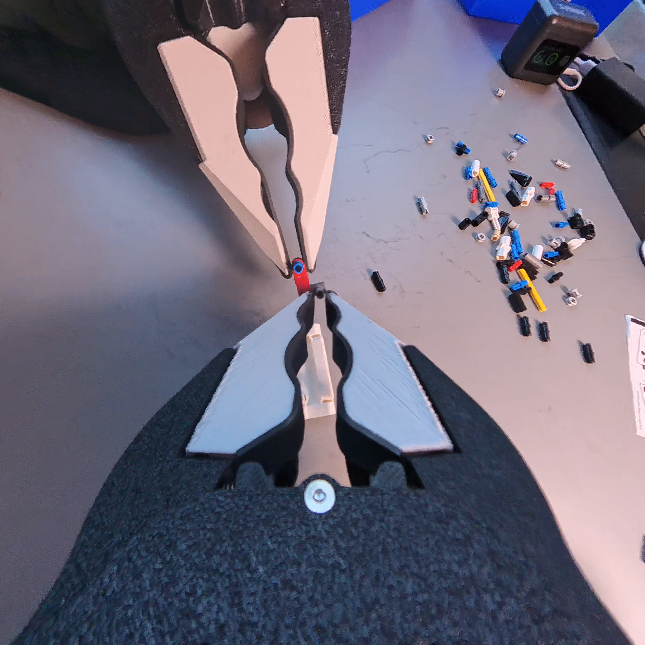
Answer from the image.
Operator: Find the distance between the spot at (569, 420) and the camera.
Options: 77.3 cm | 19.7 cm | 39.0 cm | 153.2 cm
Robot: 19.7 cm
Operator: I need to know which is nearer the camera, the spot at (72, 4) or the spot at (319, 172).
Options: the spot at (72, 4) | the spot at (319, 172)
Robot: the spot at (319, 172)
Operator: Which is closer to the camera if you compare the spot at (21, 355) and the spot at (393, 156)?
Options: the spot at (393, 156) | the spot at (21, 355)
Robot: the spot at (21, 355)
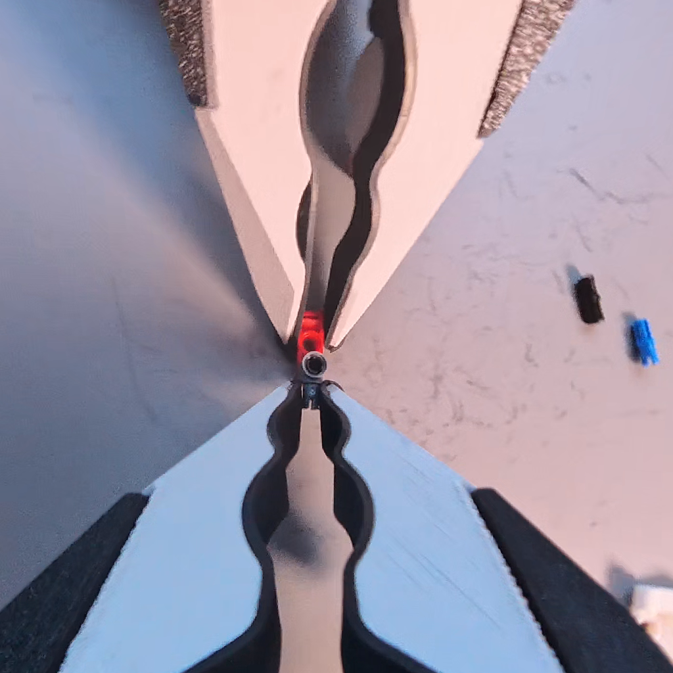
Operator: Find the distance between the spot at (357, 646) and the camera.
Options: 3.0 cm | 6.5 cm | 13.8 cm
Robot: 6.5 cm
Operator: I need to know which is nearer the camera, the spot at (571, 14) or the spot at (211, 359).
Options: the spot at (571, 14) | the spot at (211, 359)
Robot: the spot at (211, 359)
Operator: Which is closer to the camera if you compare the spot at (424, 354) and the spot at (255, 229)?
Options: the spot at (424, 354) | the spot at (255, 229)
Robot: the spot at (255, 229)
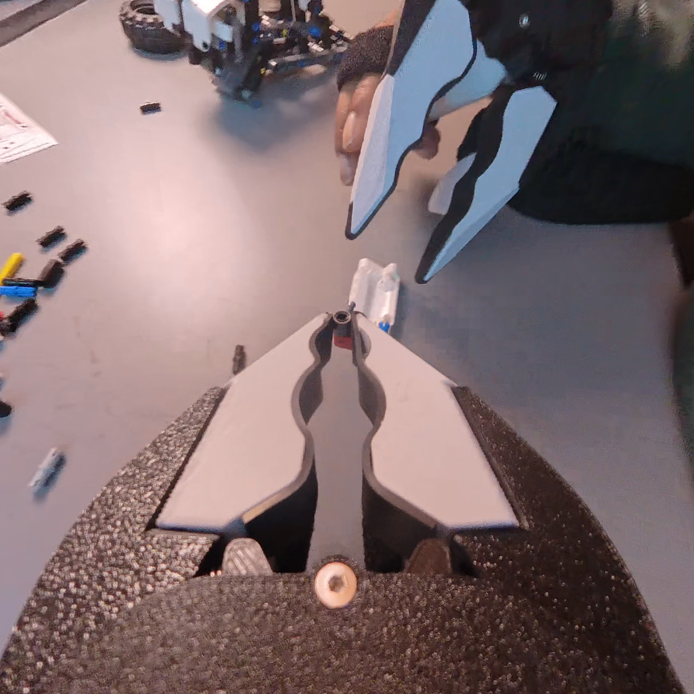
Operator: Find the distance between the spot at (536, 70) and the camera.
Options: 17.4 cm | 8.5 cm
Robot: 17.4 cm
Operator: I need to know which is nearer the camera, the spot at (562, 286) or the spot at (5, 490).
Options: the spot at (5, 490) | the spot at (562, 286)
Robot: the spot at (5, 490)
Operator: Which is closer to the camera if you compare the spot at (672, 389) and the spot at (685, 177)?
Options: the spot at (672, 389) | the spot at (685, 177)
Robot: the spot at (672, 389)
